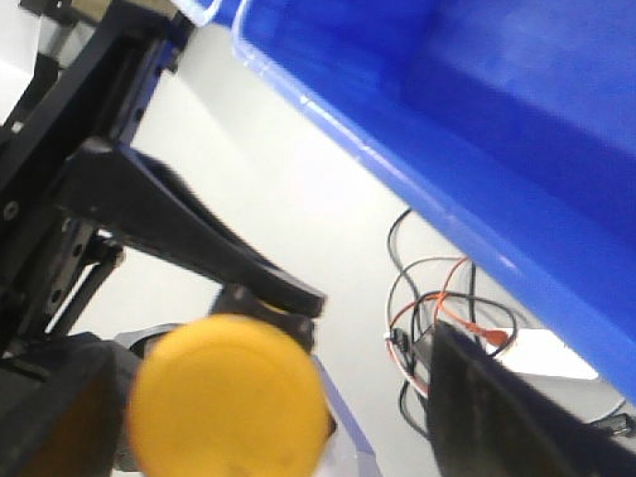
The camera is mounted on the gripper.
To get to the yellow button at (229, 414), must the blue crate at (486, 66) move right or left in the picture? Answer: left
would the gripper's fingertips end up beyond the blue crate at (486, 66) after going 30 cm forward? Return a boolean. Answer: False
Where is the yellow button at (229, 414) vertically in the frame compared to the blue crate at (486, 66), up or down? Answer: down
To end up at the yellow button at (229, 414), does the blue crate at (486, 66) have to move farther from the camera or closer to it? Answer: closer
